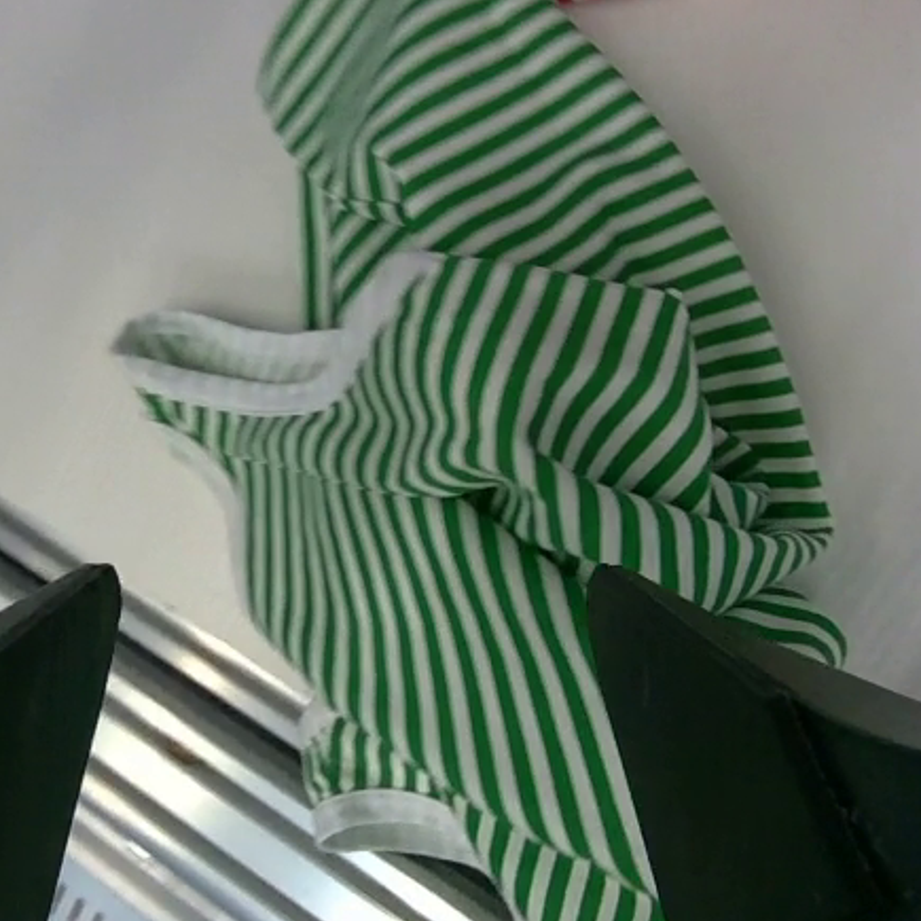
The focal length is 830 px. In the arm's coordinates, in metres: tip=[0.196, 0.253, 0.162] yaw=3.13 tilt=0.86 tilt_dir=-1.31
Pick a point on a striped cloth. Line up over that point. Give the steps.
Striped cloth: at (532, 390)
Spot straight below the gripper: (457, 529)
Error right in the picture ≈ 0.023 m
Error up in the picture ≈ 0.039 m
Picture right, in the arm's axes = (cos(yaw), sin(yaw)) = (cos(3.13), sin(3.13)) = (-1.000, 0.012)
Picture up, in the arm's axes = (-sin(yaw), cos(yaw)) = (-0.012, -1.000)
Move = error right · picture right + error up · picture up = 0.023 · (-1.000, 0.012) + 0.039 · (-0.012, -1.000) = (-0.023, -0.039) m
Target = tip + move = (0.196, 0.253) + (-0.023, -0.039) = (0.173, 0.214) m
Distance to move = √((-0.023)² + (-0.039)²) = 0.045 m
Lined up already (within 0.02 m)? 0.045 ≥ 0.02, so no
